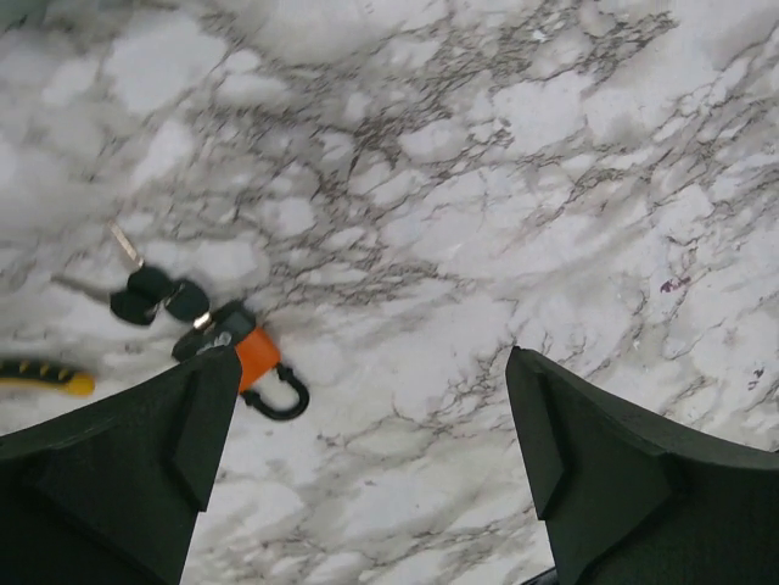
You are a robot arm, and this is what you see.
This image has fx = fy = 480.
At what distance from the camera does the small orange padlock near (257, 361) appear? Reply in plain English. Approximately 0.27 m.
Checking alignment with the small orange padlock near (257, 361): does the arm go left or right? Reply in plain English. Pretty sure it's left.
